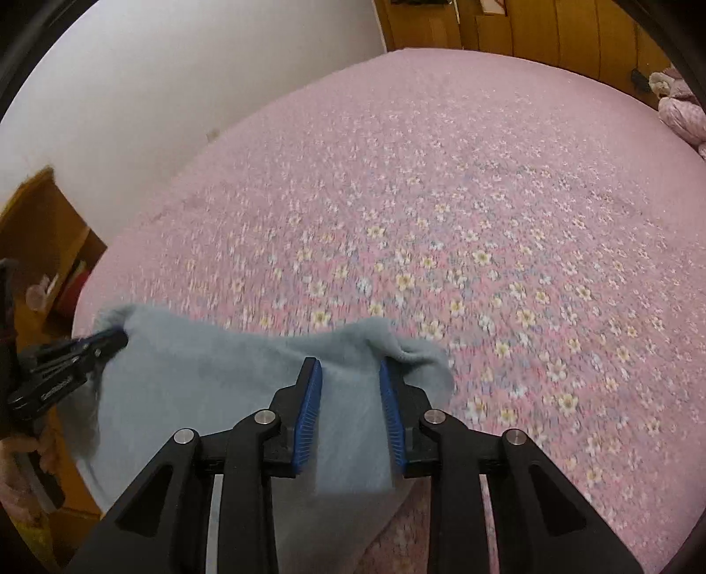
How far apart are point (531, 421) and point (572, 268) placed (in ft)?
0.289

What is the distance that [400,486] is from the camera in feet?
0.277

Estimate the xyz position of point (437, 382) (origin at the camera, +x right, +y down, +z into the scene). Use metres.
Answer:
(0.035, 0.034, 0.102)

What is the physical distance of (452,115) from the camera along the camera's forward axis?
8.38 inches

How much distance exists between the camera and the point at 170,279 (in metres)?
0.177

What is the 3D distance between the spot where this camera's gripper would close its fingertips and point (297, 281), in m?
0.058

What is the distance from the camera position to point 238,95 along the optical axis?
1.079 meters

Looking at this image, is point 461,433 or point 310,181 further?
point 310,181

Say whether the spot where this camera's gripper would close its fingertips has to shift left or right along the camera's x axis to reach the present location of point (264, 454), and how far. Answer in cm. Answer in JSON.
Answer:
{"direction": "left", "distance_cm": 2.5}

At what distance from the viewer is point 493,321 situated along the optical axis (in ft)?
0.364

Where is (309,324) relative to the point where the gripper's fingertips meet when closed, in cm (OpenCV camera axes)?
(-2.1, -2.4, 0.2)

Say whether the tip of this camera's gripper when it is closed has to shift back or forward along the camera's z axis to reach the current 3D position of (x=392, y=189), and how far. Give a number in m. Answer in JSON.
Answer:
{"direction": "forward", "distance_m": 0.039}

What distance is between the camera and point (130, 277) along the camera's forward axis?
0.197m

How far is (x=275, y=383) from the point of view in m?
0.120

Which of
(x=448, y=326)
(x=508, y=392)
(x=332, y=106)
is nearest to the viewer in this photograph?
(x=508, y=392)

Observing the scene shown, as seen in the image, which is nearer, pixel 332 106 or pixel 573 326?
pixel 573 326

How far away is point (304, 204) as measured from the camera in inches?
7.08

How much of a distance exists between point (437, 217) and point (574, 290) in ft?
0.295

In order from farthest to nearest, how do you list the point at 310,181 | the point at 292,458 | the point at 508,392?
the point at 310,181 > the point at 508,392 > the point at 292,458

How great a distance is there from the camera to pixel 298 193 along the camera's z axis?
188mm

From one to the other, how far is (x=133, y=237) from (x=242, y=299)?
22.3 centimetres

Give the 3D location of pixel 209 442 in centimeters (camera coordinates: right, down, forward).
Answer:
(-4.4, 4.5, 6.8)

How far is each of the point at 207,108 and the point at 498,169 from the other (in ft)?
4.756

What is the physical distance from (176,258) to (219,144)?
21.7 cm

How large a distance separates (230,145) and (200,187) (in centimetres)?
8.7

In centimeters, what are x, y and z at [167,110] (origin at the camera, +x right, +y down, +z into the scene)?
(-83.6, -86.4, 78.5)
